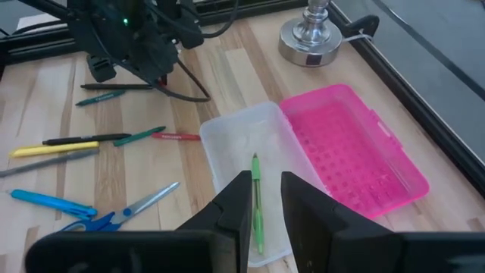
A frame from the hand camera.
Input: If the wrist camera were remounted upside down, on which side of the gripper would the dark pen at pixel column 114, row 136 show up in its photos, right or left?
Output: right
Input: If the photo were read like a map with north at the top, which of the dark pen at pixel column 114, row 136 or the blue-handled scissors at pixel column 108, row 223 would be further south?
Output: the blue-handled scissors
